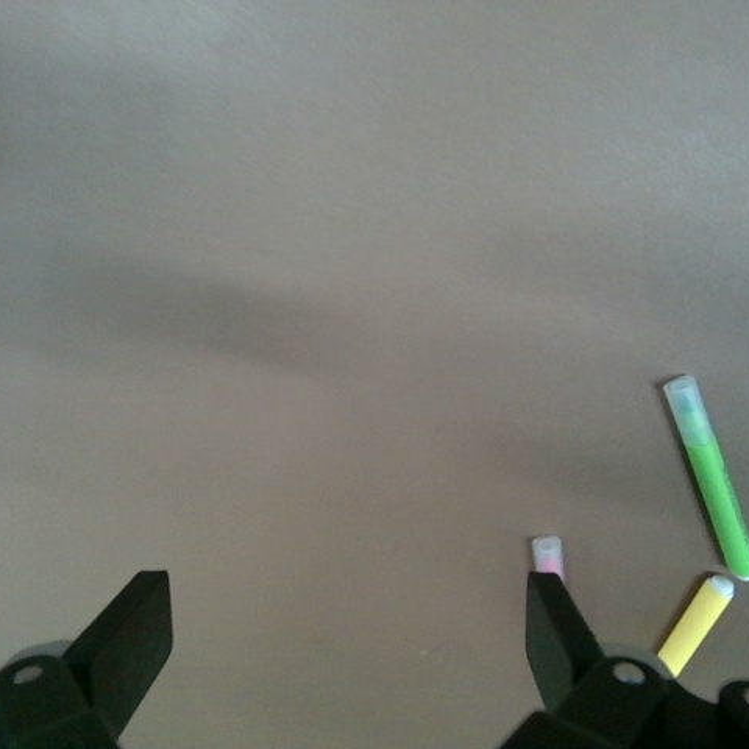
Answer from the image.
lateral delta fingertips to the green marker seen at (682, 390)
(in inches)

6 inches right, more or less.

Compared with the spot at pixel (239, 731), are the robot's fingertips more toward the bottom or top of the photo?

The robot's fingertips are nearer the top of the photo than the spot at pixel (239, 731).

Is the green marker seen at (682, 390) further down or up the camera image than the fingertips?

In the camera image, the green marker seen at (682, 390) appears further up.

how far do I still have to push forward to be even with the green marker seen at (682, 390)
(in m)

The green marker seen at (682, 390) is 0.15 metres ahead.

